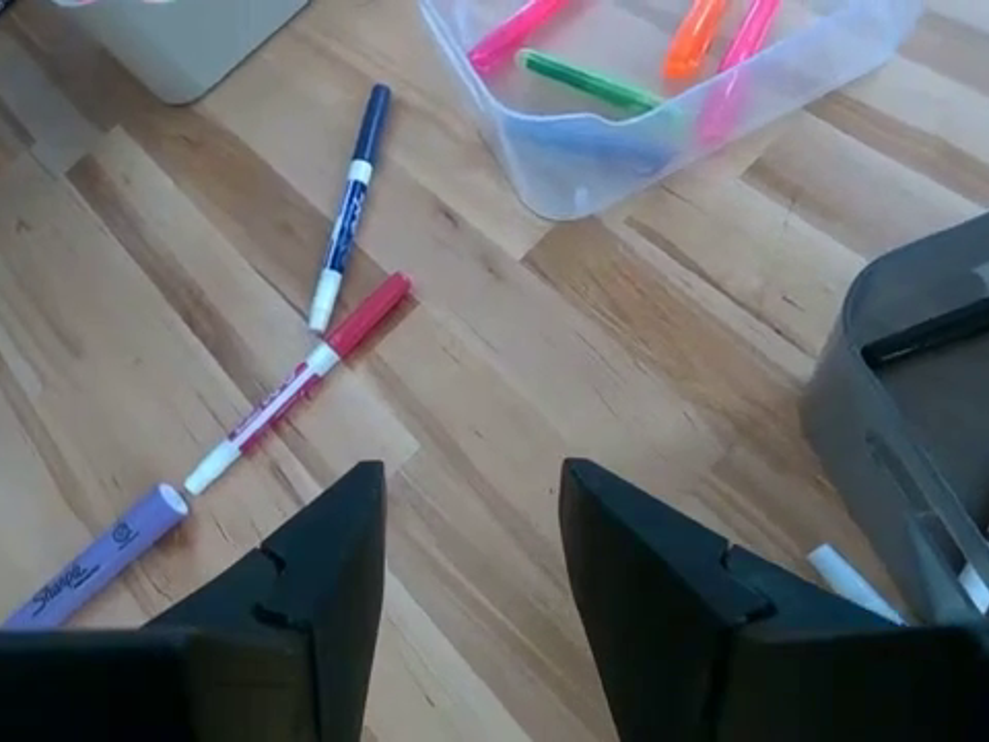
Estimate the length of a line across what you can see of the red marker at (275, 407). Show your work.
True size ≈ 13.8 cm
Edge pixels: (190, 493), (407, 276)
Size in pixels = √((407 − 190)² + (493 − 276)²) = 307 px
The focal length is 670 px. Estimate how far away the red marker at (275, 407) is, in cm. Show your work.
Depth = focal length × true size ÷ size in pixels = 670 × 13.8 ÷ 307 = 30.1 cm
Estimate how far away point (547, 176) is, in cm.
28.1
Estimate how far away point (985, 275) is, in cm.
23.7
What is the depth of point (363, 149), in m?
0.333
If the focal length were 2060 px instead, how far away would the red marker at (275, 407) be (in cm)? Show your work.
Depth = focal length × true size ÷ size in pixels = 2060 × 13.8 ÷ 307 = 92.6 cm
